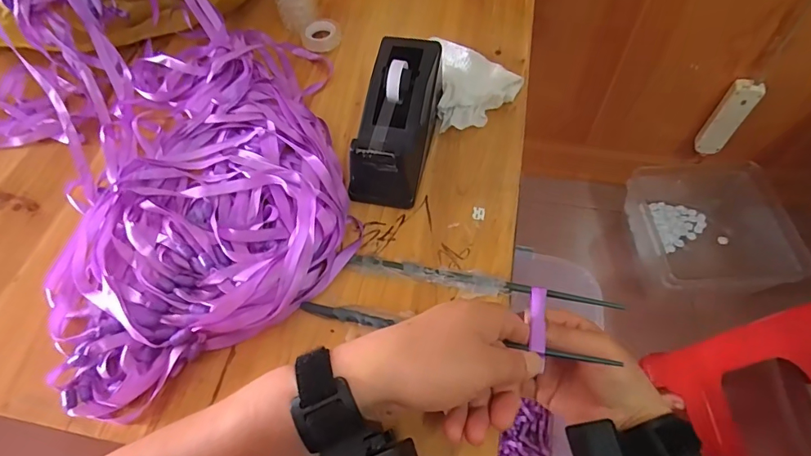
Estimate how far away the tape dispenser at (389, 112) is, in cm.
41.6
